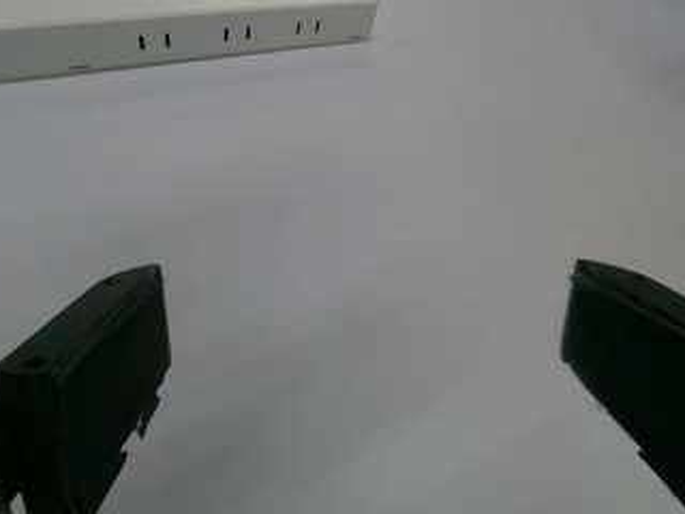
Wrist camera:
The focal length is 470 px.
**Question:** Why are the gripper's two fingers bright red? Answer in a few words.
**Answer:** They aren't red; they're black.

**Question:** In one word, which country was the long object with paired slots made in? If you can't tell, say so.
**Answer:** Unknown

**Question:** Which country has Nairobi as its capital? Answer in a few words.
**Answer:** Kenya

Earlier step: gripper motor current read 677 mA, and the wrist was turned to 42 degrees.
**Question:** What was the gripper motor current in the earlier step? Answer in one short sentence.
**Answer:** The gripper motor current was 677 mA.

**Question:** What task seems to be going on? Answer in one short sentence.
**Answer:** The gripper is open over a pale surface, perhaps about to reach for something, but the exact task isn't clear.

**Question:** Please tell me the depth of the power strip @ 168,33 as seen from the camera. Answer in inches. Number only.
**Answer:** 8.8

